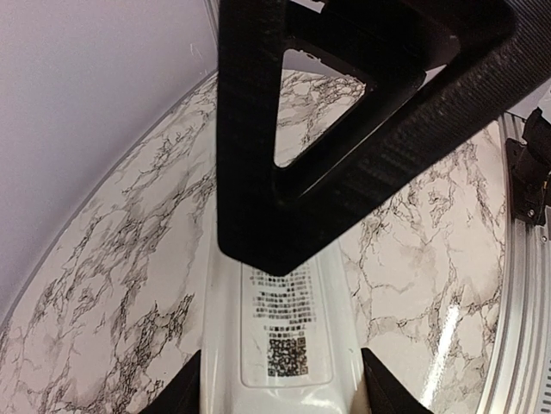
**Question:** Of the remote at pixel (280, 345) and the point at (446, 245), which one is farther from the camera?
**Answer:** the point at (446, 245)

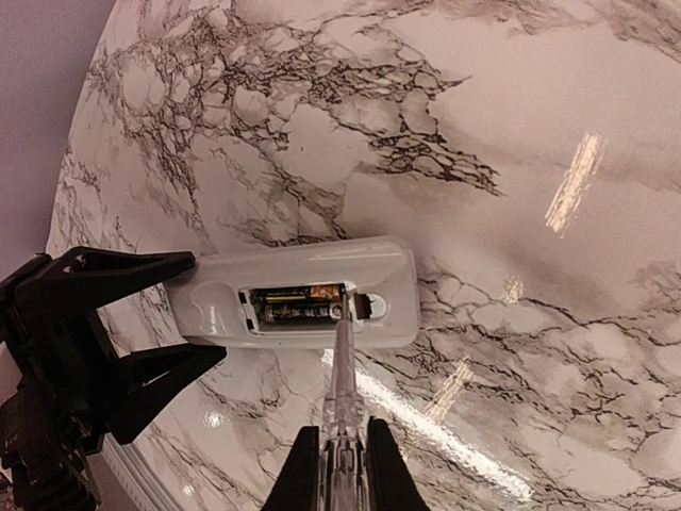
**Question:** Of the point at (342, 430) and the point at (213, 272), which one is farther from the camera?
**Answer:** the point at (213, 272)

